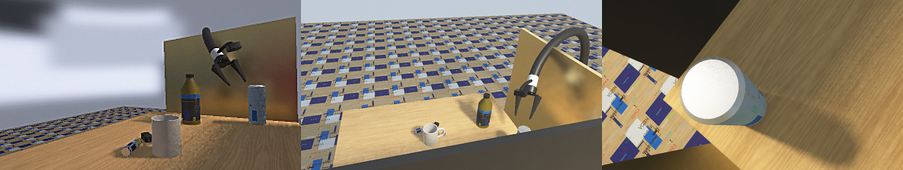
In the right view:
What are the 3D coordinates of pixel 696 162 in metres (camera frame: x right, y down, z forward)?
(-0.145, 0.201, 0.490)

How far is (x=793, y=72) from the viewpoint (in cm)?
26.6

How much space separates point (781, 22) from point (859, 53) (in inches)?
4.62

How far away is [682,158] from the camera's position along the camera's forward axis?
462 mm

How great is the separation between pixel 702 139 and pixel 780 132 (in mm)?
887

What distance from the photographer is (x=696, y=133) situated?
1059mm

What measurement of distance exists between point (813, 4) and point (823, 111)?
0.159 meters

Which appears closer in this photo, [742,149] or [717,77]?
[717,77]

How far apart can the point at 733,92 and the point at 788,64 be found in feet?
0.504

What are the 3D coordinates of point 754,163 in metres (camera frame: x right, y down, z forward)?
(0.002, 0.104, 0.250)

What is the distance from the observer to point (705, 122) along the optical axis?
0.137m

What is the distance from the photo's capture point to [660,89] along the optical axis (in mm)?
1167

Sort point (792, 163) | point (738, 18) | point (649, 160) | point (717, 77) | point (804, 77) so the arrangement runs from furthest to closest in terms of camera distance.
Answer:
1. point (649, 160)
2. point (738, 18)
3. point (804, 77)
4. point (792, 163)
5. point (717, 77)

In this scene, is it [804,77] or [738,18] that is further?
[738,18]

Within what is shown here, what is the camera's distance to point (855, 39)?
259mm

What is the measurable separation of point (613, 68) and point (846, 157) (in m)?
1.498

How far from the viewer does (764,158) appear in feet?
0.817

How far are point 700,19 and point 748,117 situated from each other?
0.470 metres

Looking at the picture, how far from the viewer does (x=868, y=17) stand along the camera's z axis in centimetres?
26.2

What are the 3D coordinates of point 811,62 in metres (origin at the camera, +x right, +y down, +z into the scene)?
(0.083, -0.031, 0.264)

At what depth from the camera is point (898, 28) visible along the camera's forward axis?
251mm

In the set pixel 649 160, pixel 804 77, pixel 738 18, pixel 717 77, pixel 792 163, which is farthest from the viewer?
pixel 649 160
